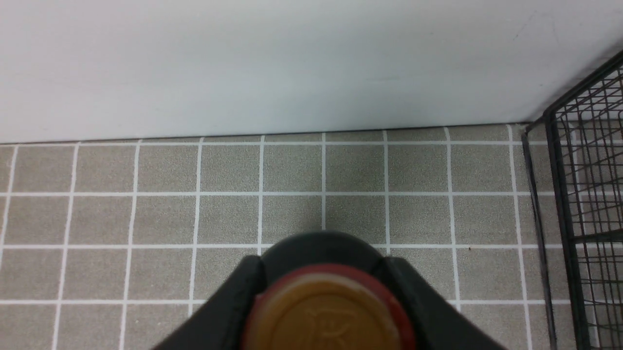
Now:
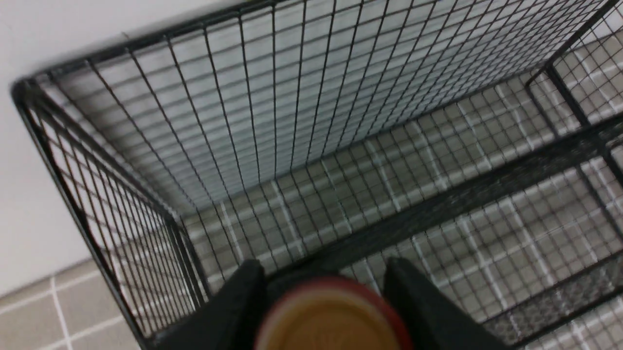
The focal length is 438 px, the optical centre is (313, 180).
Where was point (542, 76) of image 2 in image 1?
out of view
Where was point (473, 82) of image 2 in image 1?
out of view
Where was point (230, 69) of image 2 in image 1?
out of view
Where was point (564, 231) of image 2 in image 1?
out of view
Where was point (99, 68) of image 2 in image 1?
out of view
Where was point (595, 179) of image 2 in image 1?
out of view
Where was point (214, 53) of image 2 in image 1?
out of view
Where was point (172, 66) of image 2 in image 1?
out of view
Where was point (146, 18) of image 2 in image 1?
out of view
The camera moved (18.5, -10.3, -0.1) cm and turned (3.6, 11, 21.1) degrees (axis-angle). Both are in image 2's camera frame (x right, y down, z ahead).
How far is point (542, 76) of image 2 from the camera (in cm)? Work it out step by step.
Match in image 1: out of view, so can't triangulate
Depth by eye ≈ 43.5 cm
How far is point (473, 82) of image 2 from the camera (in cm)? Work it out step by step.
Match in image 1: out of view, so can't triangulate
Depth by eye ≈ 38.2 cm
